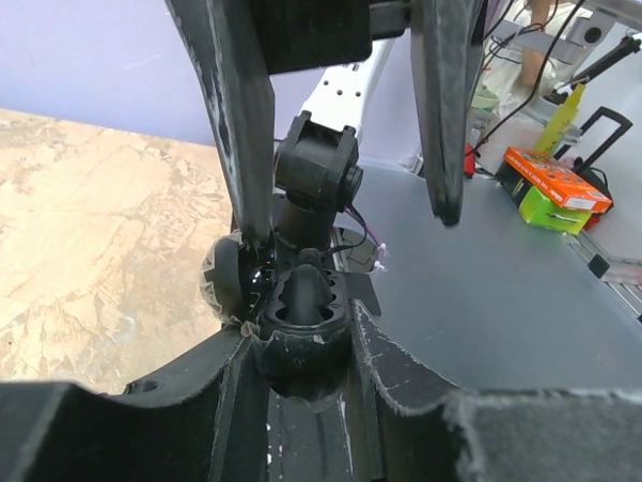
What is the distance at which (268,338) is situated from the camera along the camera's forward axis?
101mm

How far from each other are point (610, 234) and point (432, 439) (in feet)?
9.131

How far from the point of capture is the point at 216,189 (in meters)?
0.571

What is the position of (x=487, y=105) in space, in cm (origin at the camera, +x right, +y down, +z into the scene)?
(31.3, -25.5, 77.0)

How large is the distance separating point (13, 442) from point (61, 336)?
362 mm

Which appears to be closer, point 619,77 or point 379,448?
point 379,448

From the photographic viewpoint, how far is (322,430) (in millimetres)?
321

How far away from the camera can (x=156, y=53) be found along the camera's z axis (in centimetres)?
62.6

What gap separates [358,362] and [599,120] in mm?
2070

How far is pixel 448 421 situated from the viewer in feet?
0.105

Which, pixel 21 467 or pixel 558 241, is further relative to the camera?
pixel 558 241

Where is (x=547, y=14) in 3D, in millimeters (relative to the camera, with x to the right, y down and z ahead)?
(367, -367, 657)

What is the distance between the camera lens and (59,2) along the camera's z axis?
22.65 inches

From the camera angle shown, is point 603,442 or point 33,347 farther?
point 33,347

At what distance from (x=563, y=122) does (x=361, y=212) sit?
1.650 ft

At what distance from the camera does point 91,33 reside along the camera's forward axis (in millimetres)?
600

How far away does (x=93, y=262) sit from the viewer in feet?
1.341

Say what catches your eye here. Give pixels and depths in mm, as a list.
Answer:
- small black open charging case (302, 315): 106 mm
